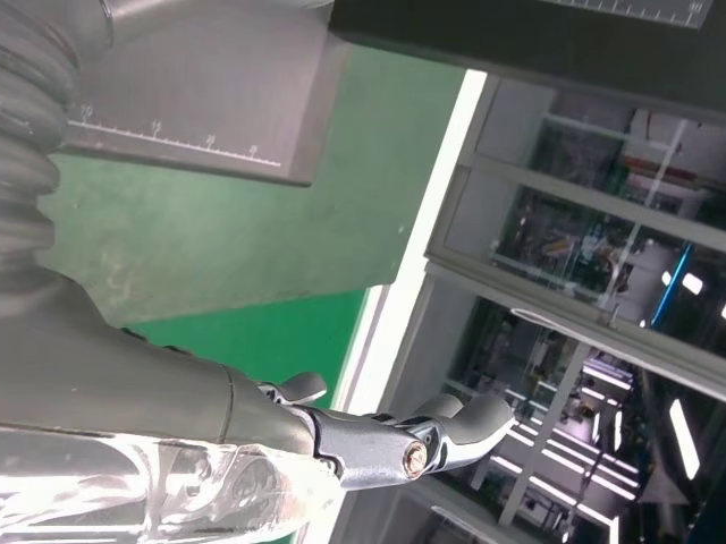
Please report the distance between the lens and the spot at pixel (171, 299).
Options: 71 inches | 20 inches | 37 inches | 10 inches
20 inches
Please report the distance between the lens and the spot at pixel (694, 34).
Options: 27 inches | 52 inches | 14 inches | 7 inches
14 inches
When you look at this photo, can you tell me which of the two, the spot at pixel (90, 203) or the spot at pixel (294, 212), is positioned farther away from the camera that took it?
Options: the spot at pixel (294, 212) | the spot at pixel (90, 203)
the spot at pixel (294, 212)
What depth would a depth sensor at the camera report for the spot at pixel (550, 136)?
Options: 60 inches | 123 inches
123 inches
Is the spot at pixel (95, 247) at less than 10 inches from the camera?
Options: No | Yes
No
Tell me how far it is between the spot at pixel (171, 299) and the spot at pixel (294, 212).
Options: 5 inches | 7 inches | 10 inches | 15 inches
7 inches
